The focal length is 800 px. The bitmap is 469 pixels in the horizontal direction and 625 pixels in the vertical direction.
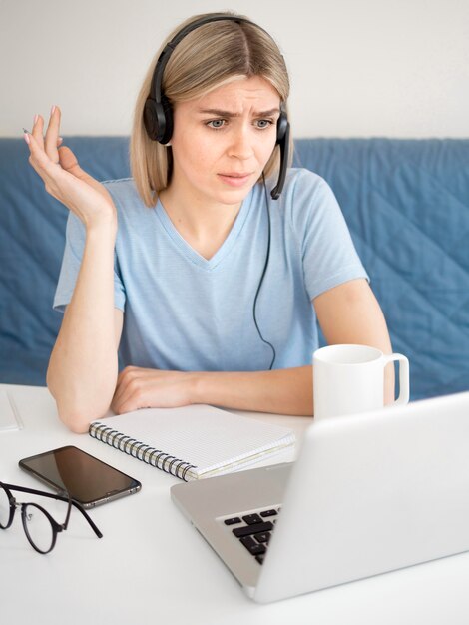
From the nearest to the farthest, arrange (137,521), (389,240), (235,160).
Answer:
(137,521) < (235,160) < (389,240)

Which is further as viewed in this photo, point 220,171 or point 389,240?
point 389,240

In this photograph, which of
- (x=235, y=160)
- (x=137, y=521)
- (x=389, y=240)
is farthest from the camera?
(x=389, y=240)

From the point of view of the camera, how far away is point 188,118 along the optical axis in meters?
1.27

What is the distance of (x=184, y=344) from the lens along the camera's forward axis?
141cm

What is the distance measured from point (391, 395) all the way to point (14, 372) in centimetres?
123

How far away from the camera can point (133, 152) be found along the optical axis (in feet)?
4.66

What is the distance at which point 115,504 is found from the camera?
817mm

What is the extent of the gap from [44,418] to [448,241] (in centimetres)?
131

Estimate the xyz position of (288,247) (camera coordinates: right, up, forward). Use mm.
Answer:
(95, 114, 1392)

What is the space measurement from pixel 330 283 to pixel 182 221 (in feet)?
0.96

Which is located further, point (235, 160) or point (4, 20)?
point (4, 20)

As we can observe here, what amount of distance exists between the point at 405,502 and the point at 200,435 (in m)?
0.42

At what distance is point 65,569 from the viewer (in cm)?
69

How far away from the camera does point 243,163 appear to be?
1.25 meters

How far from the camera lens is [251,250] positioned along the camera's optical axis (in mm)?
1398

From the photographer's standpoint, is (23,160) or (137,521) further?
(23,160)

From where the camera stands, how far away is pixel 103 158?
2152 millimetres

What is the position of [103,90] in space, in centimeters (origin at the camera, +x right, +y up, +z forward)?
(-39, 65, 236)

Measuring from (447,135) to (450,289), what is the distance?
1.76 ft

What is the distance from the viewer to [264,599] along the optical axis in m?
0.62

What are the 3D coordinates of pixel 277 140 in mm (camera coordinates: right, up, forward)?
(72, 287, 1335)

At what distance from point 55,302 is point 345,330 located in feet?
1.57
